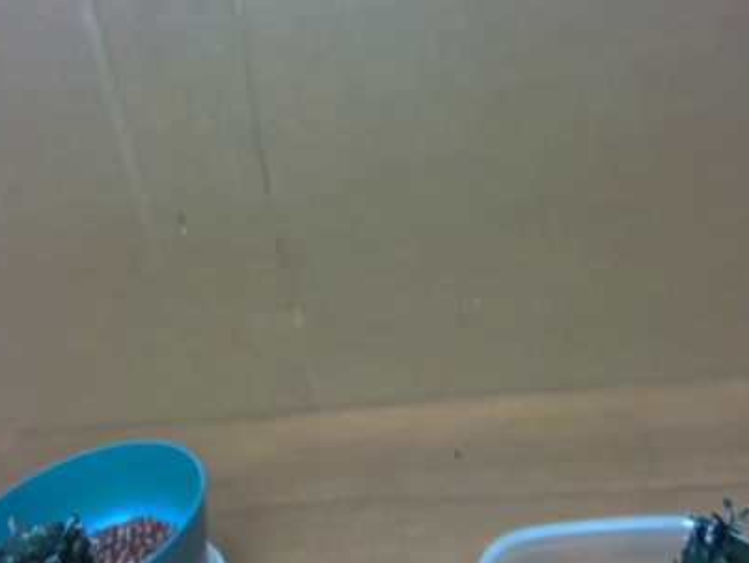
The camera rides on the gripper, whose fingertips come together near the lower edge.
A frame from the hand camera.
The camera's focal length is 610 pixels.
> Looking down the gripper's axis, how far ahead of the tips is the blue bowl located at (123, 481), in inches? A rough figure will do.
12 inches
> Could you work out how far sideways the hand needs to shift to line up with the blue bowl located at (123, 481), in inches? A rough figure will do.
left 8 inches
